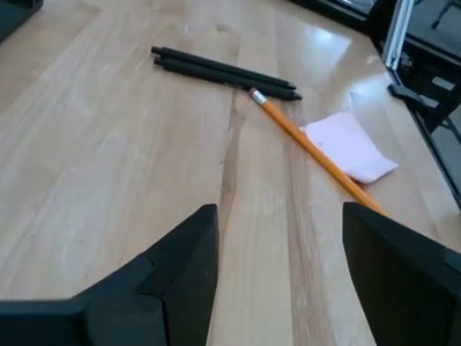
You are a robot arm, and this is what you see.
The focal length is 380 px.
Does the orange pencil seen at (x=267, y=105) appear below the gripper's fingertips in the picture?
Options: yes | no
no

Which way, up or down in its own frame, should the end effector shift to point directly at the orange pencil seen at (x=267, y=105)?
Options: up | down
down

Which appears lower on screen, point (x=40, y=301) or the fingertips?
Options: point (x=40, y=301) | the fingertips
point (x=40, y=301)

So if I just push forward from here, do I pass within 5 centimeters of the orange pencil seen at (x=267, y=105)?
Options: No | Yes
Yes

